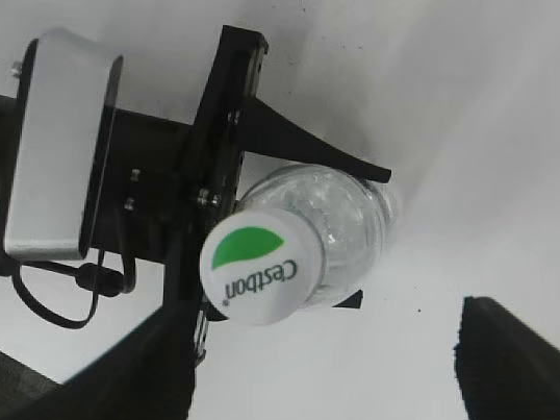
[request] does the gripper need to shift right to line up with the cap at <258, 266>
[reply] no
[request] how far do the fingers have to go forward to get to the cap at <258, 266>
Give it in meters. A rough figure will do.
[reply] 0.03 meters
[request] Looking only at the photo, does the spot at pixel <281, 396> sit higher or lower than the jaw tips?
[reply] lower
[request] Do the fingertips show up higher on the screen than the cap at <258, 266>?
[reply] no
